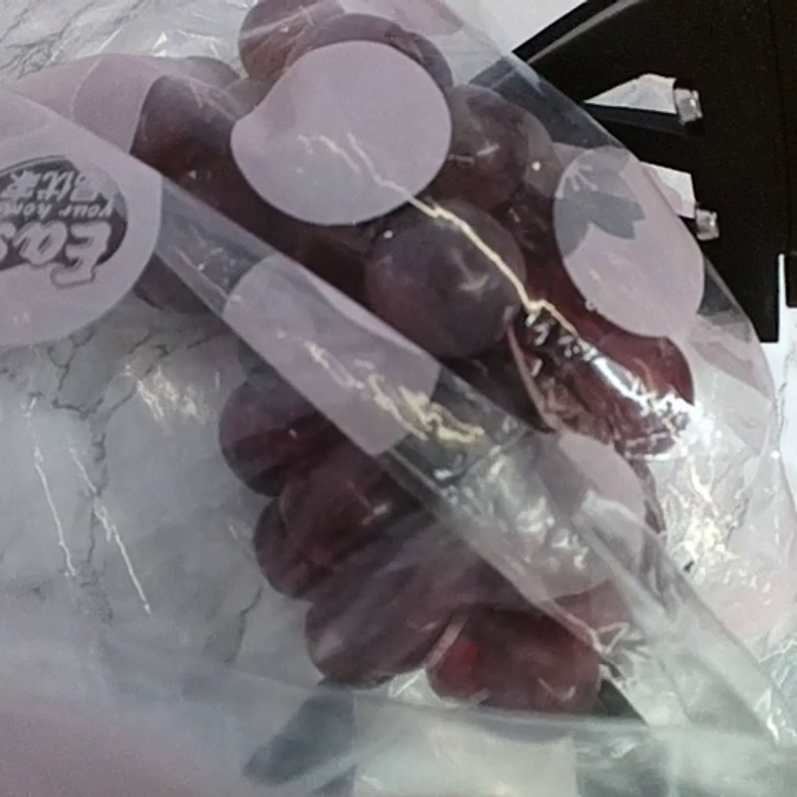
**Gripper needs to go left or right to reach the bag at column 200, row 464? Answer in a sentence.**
From the hand's current position, the bag at column 200, row 464 is to the left.

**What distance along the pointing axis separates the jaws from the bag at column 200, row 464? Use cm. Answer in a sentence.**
Counting only the direction the gripper points, the bag at column 200, row 464 is ahead of the jaw tips by 2.9 cm.

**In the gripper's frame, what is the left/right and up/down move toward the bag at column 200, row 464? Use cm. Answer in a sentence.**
Move the gripper 5.4 cm to the left and 3.3 cm up.

